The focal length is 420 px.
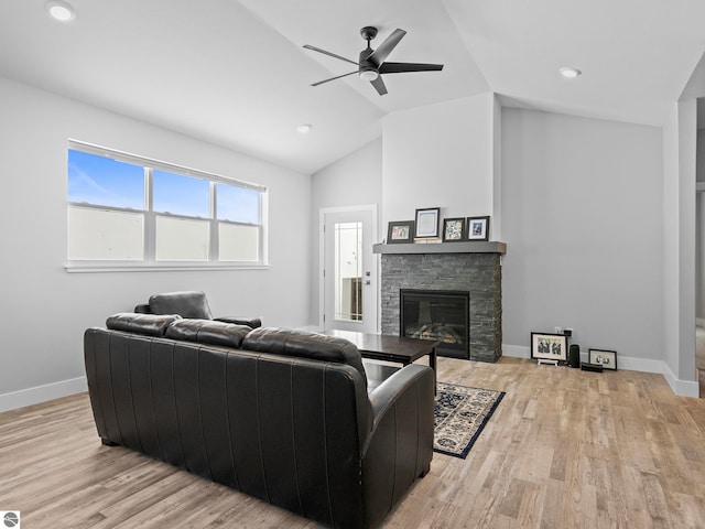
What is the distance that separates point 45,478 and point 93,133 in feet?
9.93

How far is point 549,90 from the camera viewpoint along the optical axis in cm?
427

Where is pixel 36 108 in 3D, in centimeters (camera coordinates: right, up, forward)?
(-265, 131, 356)

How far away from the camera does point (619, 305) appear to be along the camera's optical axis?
4.63 metres

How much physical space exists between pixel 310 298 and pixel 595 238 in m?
4.11

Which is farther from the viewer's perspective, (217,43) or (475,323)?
(475,323)

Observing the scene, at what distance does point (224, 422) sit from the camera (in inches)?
78.5

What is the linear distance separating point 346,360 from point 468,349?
11.9 ft

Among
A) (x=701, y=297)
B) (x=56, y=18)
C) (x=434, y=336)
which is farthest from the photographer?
(x=701, y=297)

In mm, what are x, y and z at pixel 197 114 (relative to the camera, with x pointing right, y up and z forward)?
(-1644, 1597, 4500)

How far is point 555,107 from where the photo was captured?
470cm

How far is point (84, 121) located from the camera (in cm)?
391

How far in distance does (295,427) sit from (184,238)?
12.5 feet

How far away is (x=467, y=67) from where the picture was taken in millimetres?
4277

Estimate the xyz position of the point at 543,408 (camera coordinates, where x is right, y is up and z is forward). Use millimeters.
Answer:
(1515, -1140, 3359)

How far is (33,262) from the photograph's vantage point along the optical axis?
3.52m

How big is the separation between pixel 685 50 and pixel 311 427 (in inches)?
139

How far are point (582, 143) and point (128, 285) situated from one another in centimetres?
514

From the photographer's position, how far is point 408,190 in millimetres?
5426

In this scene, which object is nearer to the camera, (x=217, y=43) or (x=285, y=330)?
(x=285, y=330)

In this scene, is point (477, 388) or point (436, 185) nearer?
point (477, 388)

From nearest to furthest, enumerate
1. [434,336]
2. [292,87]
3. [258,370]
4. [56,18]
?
[258,370], [56,18], [292,87], [434,336]

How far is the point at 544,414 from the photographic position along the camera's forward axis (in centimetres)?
321
